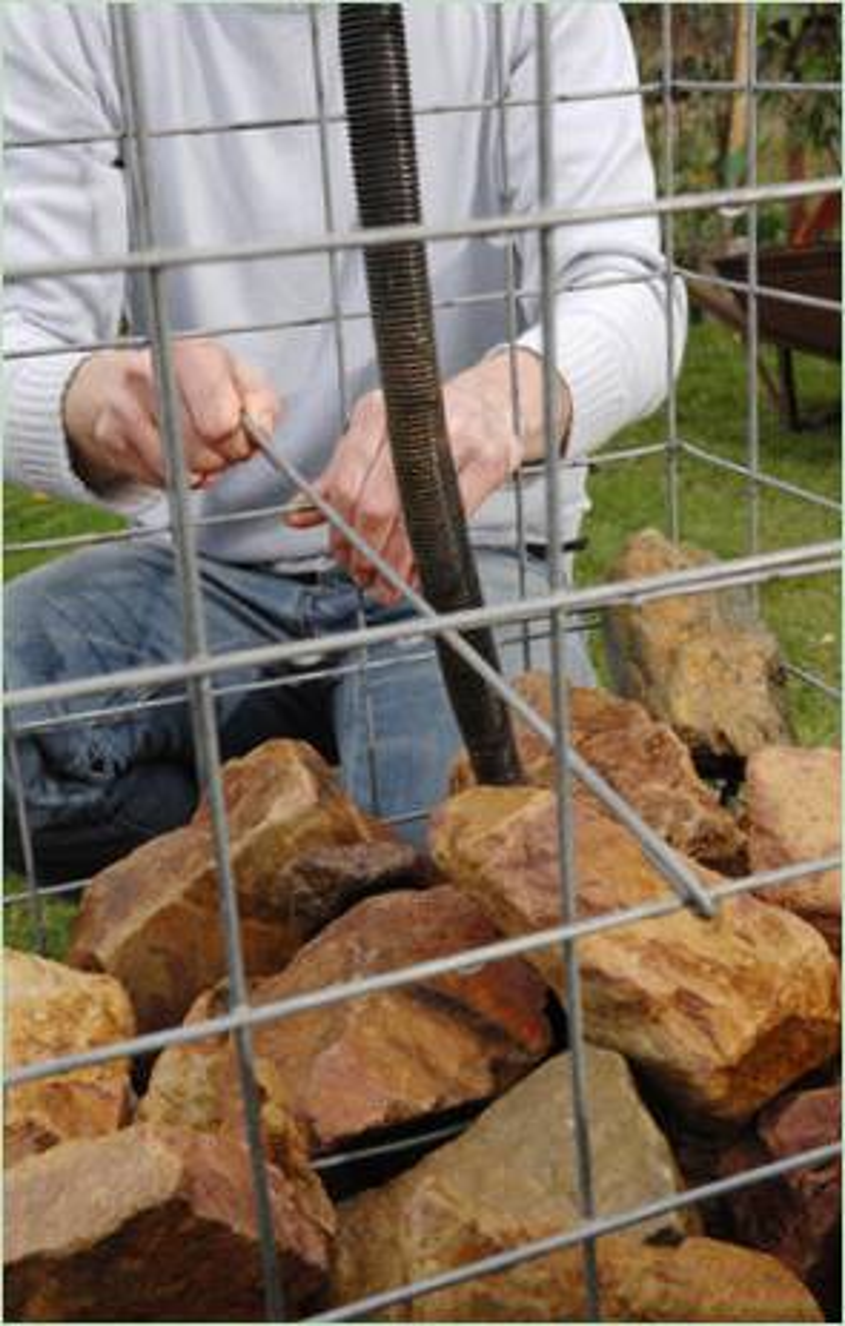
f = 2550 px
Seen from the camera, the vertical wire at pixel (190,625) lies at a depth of 636 mm.
